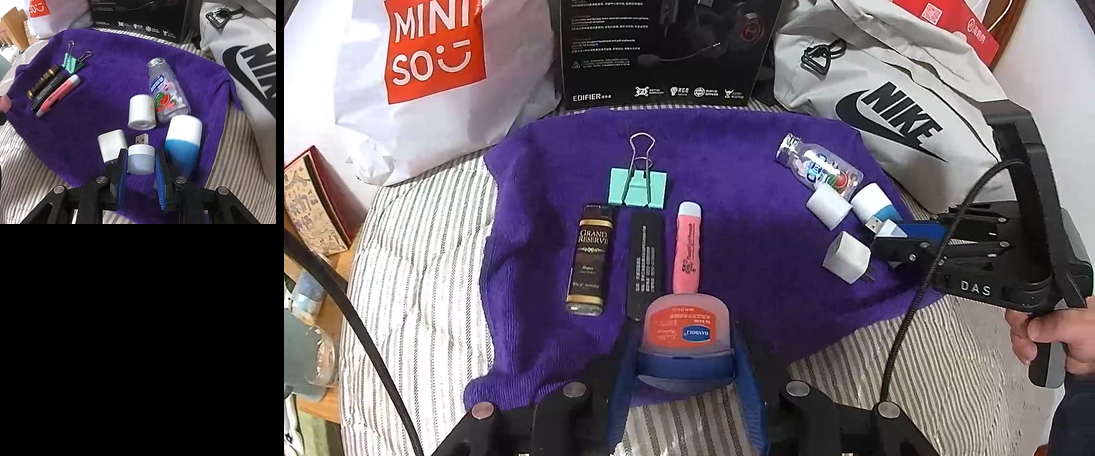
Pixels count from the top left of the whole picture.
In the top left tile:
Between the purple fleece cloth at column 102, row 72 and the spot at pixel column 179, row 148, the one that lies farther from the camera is the purple fleece cloth at column 102, row 72.
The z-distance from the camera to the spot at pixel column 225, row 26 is 5.4 inches.
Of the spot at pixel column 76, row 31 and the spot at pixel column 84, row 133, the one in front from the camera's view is the spot at pixel column 84, row 133.
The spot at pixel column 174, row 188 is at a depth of 2.9 inches.
